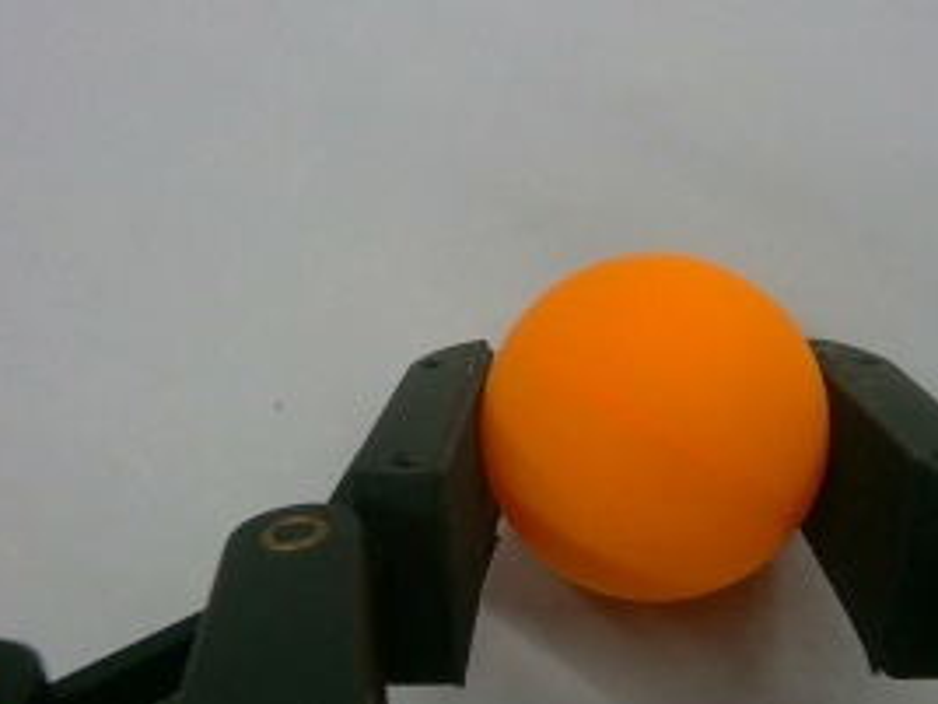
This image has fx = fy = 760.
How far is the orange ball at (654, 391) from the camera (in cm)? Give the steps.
Real span: about 3.6 cm
Opposite edges: (654, 257), (654, 600)
Span in pixels = 600 - 257 = 343 px
Depth = focal length * real span / span in pixels = 760 * 3.6 / 343 = 8.0 cm
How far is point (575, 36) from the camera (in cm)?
15.4
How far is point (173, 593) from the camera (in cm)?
10.8
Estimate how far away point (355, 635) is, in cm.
5.8
